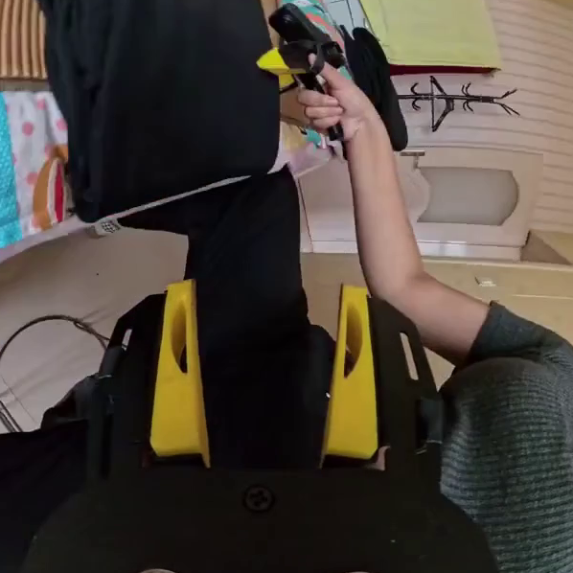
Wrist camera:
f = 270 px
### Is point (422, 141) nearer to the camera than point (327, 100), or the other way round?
point (327, 100)

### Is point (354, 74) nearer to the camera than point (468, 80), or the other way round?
point (354, 74)

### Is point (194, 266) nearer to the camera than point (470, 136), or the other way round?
point (194, 266)

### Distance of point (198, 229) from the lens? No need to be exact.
399 millimeters

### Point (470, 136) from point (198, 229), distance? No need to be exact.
2142 millimeters

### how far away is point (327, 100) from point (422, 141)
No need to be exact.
1882 millimeters

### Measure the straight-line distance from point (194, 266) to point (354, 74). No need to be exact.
638 millimeters

